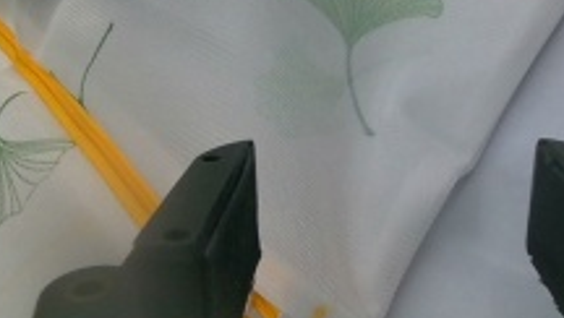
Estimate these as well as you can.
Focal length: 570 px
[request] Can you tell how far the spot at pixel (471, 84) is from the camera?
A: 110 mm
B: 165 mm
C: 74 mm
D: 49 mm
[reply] B
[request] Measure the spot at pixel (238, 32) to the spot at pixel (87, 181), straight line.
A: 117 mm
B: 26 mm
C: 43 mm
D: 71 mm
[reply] D
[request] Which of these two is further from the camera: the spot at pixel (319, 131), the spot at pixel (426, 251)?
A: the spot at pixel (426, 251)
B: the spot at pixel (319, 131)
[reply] B
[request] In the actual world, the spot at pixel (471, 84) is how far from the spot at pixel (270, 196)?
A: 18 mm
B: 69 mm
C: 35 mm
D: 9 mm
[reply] B
